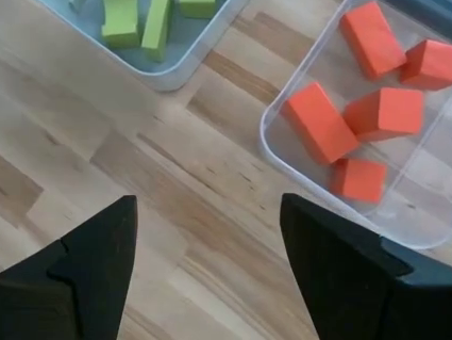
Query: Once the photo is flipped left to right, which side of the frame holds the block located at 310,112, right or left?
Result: left
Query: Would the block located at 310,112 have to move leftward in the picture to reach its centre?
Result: yes
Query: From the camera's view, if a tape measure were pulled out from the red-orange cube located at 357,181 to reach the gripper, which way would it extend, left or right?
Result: left
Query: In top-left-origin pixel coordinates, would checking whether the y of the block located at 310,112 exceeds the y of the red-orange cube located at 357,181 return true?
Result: no
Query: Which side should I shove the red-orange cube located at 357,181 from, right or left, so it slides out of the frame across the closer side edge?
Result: left
